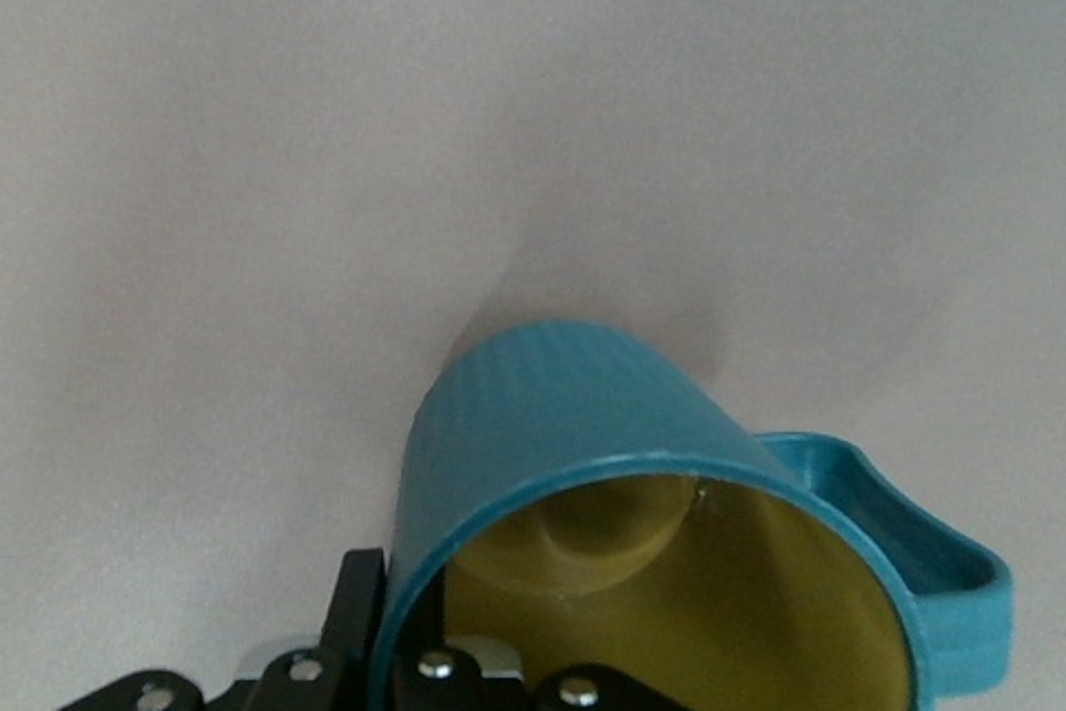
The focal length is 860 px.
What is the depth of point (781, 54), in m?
0.20
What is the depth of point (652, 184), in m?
0.21
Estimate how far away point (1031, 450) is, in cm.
22.2
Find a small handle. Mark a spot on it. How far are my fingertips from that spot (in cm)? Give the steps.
Where the fingertips would meet: at (392, 596), depth ≈ 16.4 cm
Small handle: at (958, 579), depth ≈ 16.5 cm
Ahead = object depth - fingertip depth = 16.5 - 16.4 = 0.1 cm
Right of the fingertips ≈ 11.0 cm
Down from the fingertips ≈ -0.2 cm
Distance = √(ahead² + right² + down²) = √(0.1² + 11.0² + (-0.2)²) = 11.0 cm
